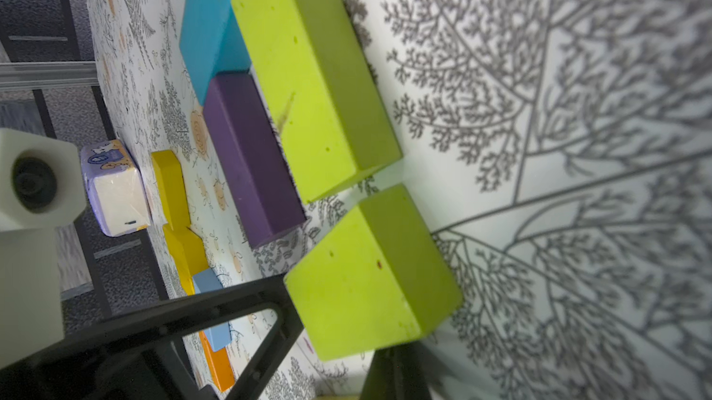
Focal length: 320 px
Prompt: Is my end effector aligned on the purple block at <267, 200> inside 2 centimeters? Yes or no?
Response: No.

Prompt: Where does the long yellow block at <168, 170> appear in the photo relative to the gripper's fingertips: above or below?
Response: Above.

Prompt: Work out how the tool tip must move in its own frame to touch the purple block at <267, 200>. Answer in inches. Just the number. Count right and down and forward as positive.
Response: -1.8, -1.1, 1.4

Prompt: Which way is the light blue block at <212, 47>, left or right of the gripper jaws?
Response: left

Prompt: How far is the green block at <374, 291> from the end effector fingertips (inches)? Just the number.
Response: 1.3

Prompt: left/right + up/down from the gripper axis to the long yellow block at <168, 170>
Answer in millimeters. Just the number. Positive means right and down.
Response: -182, 28

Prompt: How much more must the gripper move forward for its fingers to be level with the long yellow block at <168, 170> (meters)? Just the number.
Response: 0.168

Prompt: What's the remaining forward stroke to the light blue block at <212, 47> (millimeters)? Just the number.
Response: 53

